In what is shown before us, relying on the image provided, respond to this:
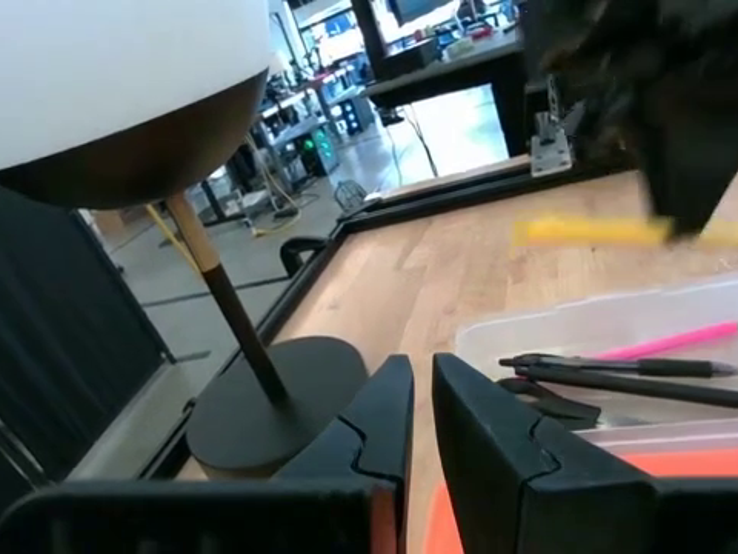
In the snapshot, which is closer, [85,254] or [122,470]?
[122,470]

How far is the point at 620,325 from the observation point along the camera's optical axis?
0.346m

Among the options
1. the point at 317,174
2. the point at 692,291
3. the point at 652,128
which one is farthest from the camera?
the point at 317,174

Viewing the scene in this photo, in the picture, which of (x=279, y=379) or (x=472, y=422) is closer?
(x=472, y=422)

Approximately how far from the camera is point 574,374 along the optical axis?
1.050 ft

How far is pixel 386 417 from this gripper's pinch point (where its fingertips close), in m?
0.036

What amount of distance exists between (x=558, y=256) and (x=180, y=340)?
243.2cm

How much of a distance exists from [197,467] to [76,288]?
2.010m

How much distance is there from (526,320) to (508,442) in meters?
0.311

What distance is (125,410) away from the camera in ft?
7.085

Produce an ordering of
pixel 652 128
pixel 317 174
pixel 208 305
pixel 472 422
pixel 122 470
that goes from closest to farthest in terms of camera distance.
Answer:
pixel 472 422, pixel 652 128, pixel 122 470, pixel 208 305, pixel 317 174

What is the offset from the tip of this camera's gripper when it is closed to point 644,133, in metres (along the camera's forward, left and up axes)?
(0.118, -0.116, 0.086)

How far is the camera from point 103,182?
0.815ft

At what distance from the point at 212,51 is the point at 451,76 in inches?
35.71

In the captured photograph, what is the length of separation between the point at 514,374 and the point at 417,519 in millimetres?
118

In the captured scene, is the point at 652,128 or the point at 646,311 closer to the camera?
the point at 652,128

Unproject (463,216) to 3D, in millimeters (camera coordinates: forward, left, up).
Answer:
(660, -125, 80)

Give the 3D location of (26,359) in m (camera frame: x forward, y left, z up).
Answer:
(1.832, 1.267, -0.306)

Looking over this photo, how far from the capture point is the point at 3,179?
242 millimetres

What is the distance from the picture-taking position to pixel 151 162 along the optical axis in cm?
24.9

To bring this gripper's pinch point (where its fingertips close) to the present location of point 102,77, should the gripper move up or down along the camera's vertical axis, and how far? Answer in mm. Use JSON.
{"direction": "up", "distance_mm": 106}

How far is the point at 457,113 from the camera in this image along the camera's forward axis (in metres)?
3.231

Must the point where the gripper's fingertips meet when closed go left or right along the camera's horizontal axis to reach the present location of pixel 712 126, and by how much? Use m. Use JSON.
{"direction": "right", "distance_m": 0.140}

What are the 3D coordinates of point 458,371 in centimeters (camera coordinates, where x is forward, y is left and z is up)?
(9.4, -1.7, -1.8)

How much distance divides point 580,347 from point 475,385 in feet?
0.985

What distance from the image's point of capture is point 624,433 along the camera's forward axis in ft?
0.843

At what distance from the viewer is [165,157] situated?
25.1 centimetres
